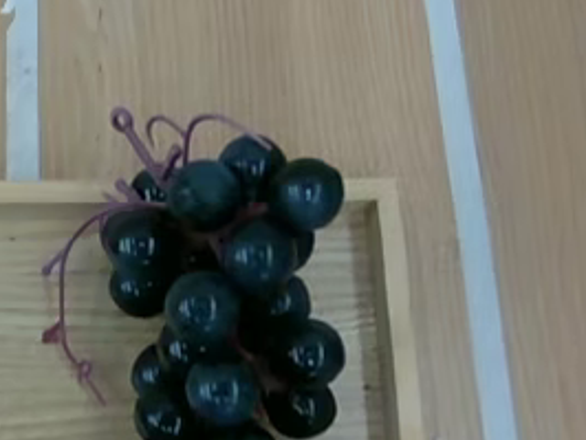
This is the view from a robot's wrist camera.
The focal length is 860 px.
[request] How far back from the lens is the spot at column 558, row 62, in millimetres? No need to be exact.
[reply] 404mm, roughly.
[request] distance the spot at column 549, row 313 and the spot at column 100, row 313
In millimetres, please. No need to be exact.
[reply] Estimated: 179mm.
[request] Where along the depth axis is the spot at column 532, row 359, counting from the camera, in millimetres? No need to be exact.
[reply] Estimated at 350mm.
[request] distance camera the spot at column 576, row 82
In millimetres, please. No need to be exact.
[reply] Somewhere near 402mm.
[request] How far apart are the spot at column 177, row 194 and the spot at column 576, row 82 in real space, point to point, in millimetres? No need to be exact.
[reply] Estimated: 210mm.
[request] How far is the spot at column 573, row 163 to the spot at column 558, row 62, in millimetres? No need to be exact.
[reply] Estimated: 48mm.
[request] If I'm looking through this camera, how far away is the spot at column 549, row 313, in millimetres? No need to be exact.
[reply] Its depth is about 359mm.
